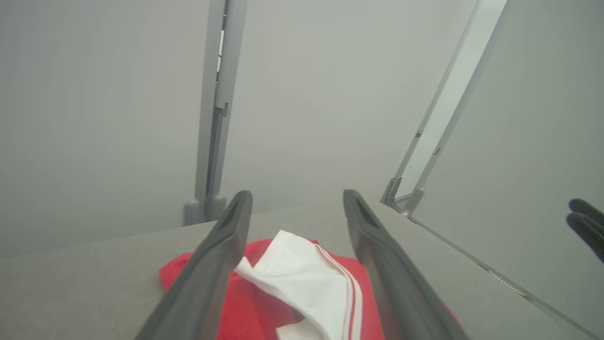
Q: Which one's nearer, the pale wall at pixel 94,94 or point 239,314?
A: point 239,314
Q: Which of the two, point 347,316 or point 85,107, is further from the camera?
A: point 85,107
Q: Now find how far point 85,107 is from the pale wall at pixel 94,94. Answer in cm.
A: 2.8
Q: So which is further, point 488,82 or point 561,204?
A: point 488,82
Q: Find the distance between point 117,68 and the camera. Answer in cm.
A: 38.9
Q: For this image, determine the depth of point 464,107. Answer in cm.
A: 99.9
